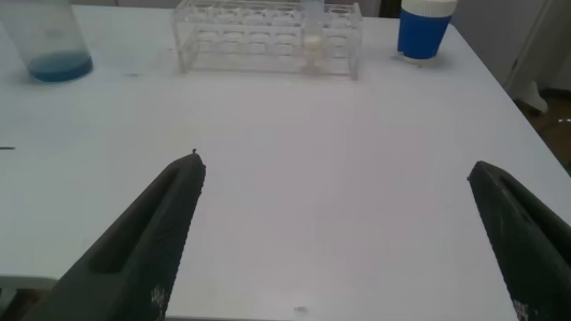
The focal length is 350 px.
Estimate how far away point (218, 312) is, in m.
0.235
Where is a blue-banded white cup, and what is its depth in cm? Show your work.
Position in the image: (429, 2)
Opposite edges: (400, 21), (447, 25)
Apparent size = √((447 - 400)² + (25 - 21)²) = 47 px
Actual size ≈ 6.2 cm
Distance from the camera = focal length × actual size / apparent size = 350 × 6.2 / 47 = 46.2 cm
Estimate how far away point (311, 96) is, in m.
0.435
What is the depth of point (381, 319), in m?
0.234
